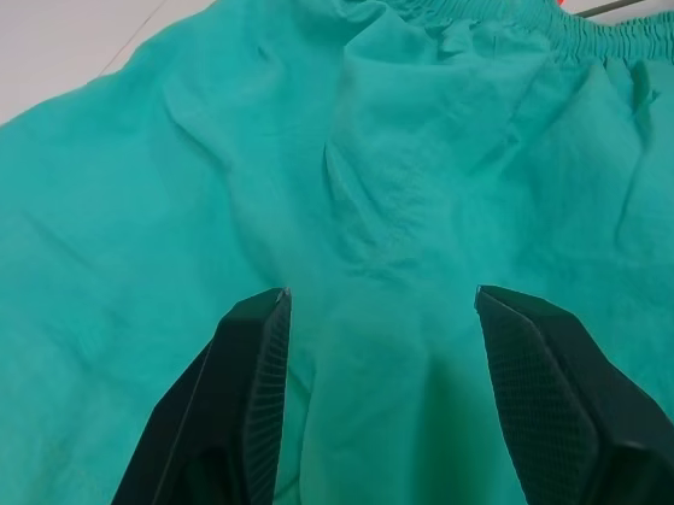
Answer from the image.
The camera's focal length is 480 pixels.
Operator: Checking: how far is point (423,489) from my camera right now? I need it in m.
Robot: 0.110 m
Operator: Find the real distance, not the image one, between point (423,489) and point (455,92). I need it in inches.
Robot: 5.3 in
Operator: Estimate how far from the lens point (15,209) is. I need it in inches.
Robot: 7.9 in
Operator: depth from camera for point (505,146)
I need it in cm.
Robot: 16.8 cm
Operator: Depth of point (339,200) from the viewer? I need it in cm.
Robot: 16.5 cm
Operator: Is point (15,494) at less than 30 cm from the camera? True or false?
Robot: true
